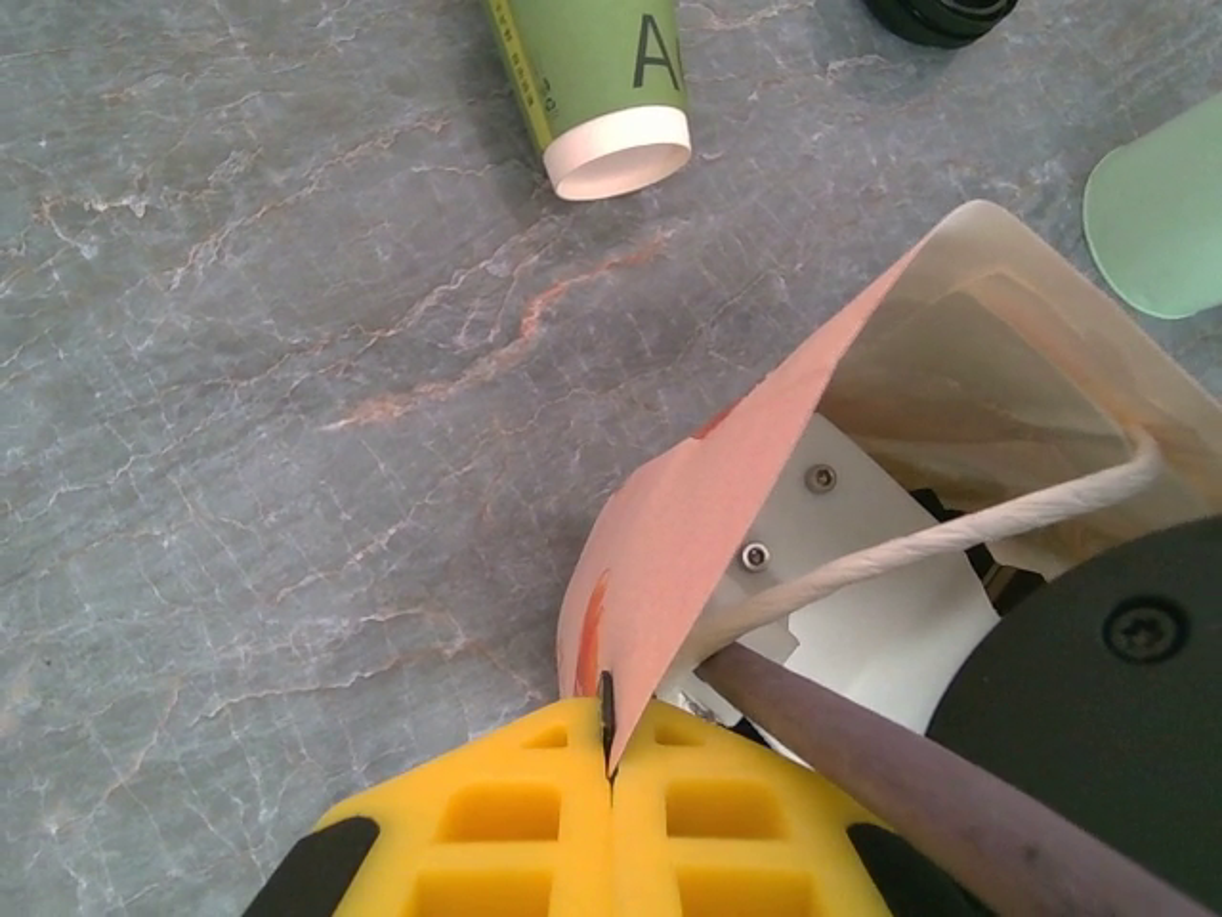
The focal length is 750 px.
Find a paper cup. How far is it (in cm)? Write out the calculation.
Pixel: (596, 65)
Opposite edges: (520, 103), (683, 80)
Apparent size = √((683 − 520)² + (103 − 80)²) = 165 px
True size ≈ 6.6 cm
Distance = focal length × true size / apparent size = 750 × 6.6 / 165 = 30.0 cm
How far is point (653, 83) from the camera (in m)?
0.291
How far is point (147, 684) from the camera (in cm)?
27.7
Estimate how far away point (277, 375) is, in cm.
30.3
